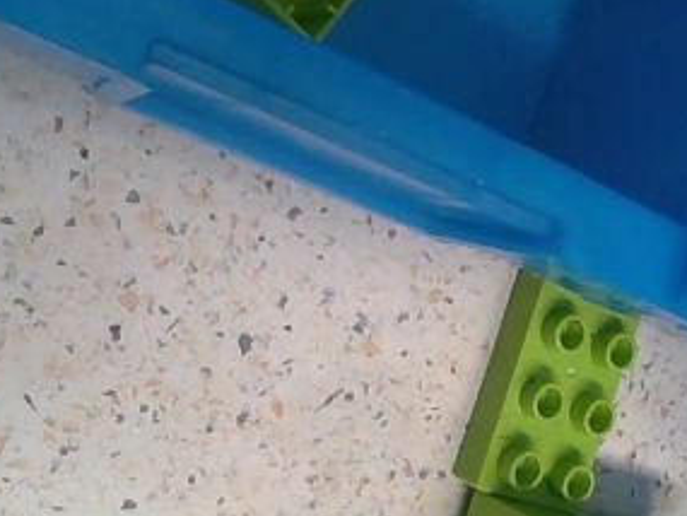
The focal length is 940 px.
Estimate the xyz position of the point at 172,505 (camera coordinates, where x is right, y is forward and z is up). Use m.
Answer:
(-0.035, 0.191, -0.051)

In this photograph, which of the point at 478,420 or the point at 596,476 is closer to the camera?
the point at 478,420

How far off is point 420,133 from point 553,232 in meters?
0.031

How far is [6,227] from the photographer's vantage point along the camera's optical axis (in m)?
0.167

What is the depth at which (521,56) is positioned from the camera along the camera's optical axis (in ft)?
0.696

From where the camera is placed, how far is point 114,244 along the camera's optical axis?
0.584ft

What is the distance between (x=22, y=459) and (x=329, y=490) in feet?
0.224

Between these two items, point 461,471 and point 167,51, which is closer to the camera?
point 167,51

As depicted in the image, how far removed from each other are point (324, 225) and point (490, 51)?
53 mm

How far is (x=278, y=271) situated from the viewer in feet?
0.642

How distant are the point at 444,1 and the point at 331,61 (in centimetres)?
7.7

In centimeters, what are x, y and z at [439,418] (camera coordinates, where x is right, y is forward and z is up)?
(2.1, 22.1, -3.7)

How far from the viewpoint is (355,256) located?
204 millimetres

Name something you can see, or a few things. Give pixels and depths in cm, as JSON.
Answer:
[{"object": "bright-blue shallow plastic tray", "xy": [191, 85], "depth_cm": 12.7}]

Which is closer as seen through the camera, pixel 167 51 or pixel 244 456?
pixel 167 51

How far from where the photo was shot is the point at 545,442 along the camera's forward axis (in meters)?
0.224

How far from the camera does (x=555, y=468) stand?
0.225 meters

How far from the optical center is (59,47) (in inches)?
4.53
